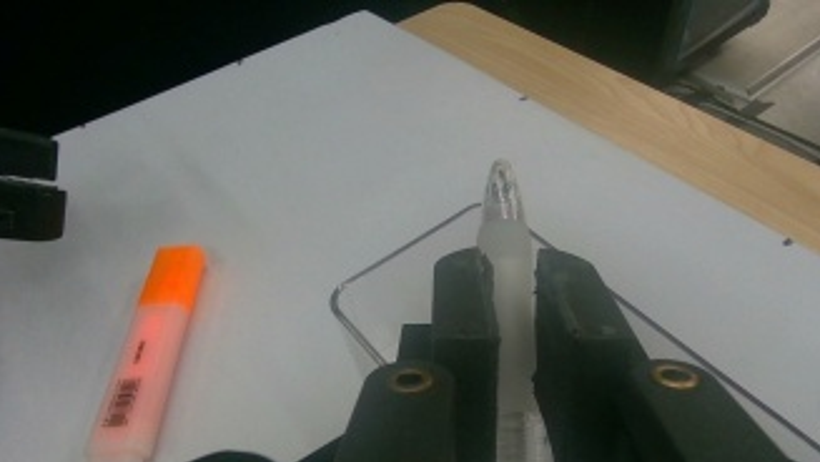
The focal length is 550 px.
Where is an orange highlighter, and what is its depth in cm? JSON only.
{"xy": [136, 392], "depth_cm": 23.6}
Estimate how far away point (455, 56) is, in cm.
46.8
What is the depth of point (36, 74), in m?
0.444
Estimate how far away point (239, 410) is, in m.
0.246
